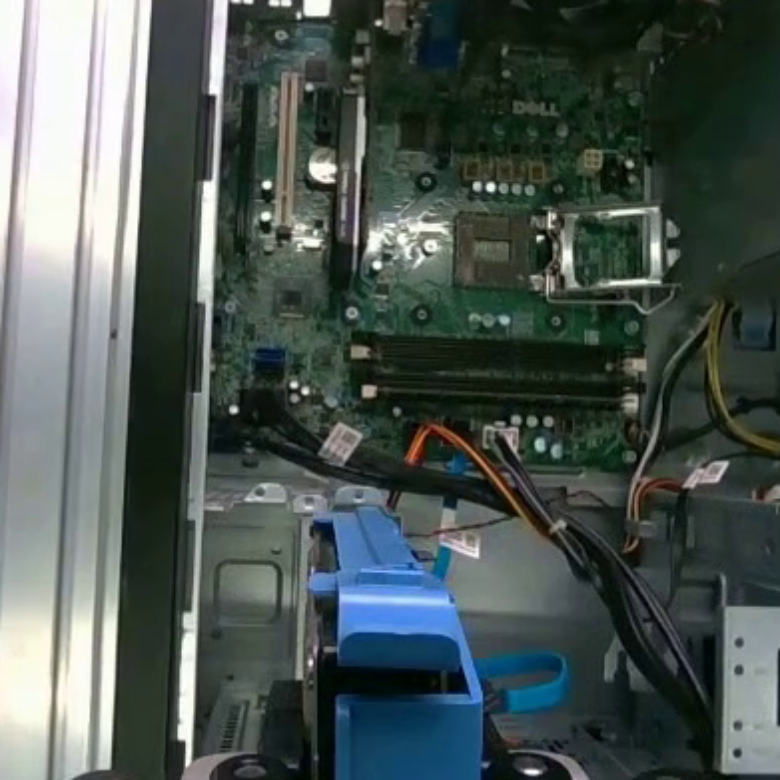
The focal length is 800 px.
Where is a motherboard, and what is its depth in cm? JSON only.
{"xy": [433, 222], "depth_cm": 44.1}
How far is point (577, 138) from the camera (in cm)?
44.2
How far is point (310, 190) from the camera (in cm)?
43.7
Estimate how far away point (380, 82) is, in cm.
44.4
